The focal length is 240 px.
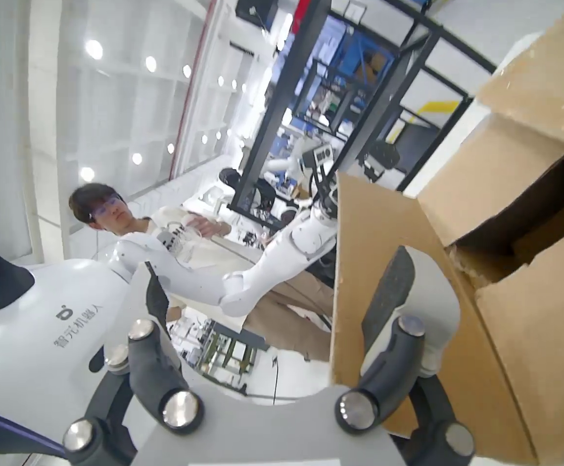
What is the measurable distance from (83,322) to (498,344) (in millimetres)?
483

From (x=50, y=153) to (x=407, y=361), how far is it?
503.7 cm

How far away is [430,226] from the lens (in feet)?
0.88

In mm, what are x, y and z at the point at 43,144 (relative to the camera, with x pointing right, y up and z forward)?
(-3606, 1329, 3353)

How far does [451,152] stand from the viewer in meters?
0.55

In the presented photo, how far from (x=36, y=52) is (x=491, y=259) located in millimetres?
5058

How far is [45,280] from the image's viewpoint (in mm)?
358

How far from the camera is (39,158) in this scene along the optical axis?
134.61 inches

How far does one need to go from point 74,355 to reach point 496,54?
2.39m

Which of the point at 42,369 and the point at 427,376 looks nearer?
the point at 427,376

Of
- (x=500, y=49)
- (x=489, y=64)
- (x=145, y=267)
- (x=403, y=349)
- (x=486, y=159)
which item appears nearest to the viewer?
(x=403, y=349)

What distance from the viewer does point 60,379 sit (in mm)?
282

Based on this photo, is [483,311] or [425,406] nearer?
[425,406]

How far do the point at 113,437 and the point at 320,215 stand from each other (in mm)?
482

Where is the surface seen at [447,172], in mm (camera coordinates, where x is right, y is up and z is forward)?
(201, 73, 283)

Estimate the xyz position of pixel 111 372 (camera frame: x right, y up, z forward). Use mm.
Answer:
(-54, -44, 71)

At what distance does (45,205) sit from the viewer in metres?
3.69

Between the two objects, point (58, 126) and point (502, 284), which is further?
point (58, 126)

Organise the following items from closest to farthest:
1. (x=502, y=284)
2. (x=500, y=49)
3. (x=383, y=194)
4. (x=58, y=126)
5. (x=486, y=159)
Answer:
(x=502, y=284) → (x=486, y=159) → (x=383, y=194) → (x=500, y=49) → (x=58, y=126)

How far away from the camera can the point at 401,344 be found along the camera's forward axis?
65 millimetres

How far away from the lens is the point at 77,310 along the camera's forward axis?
342 millimetres

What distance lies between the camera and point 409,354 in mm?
63

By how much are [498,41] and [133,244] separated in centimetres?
237.5
